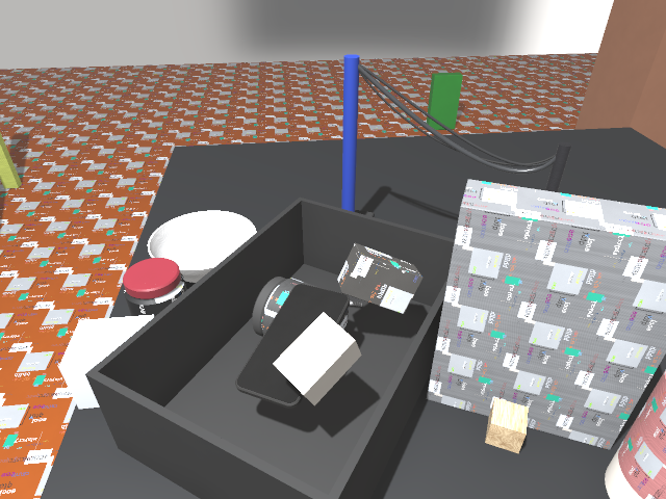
Measured in 3D, the distance from the phone at (281, 337) to the box at (379, 279) is 13.2cm.
Going straight from the spot at (418, 309) to the spot at (222, 165) covers 60.2cm.
The camera is separated from the phone at (281, 337) by 53.1cm.
The camera's distance to the spot at (222, 165) is greater than its distance to the box at (379, 279) by 51.4cm.
The camera is separated from the spot at (418, 309) by 69.3cm.
The direct distance between the spot at (185, 321) and the block at (507, 425) works out to 36.5cm.
